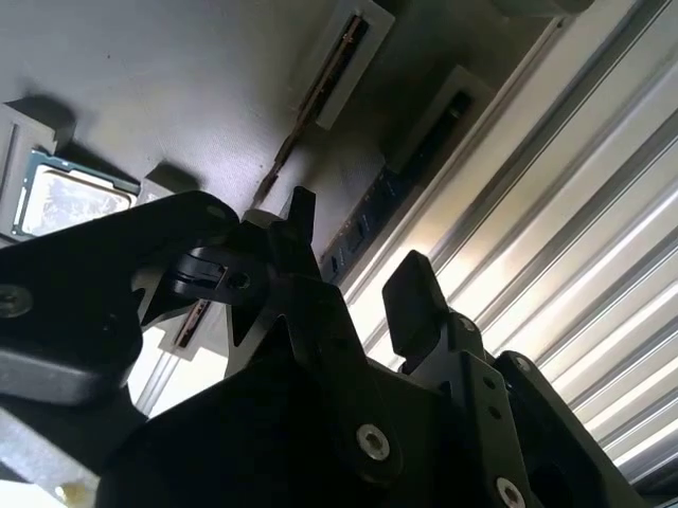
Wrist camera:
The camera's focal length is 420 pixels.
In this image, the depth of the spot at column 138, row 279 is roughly 8.3 cm.
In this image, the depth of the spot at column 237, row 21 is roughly 12.9 cm.
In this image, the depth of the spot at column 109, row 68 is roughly 13.6 cm.
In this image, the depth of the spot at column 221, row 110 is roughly 14.2 cm.
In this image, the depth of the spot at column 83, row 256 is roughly 7.7 cm.
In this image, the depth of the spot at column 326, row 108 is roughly 12.5 cm.
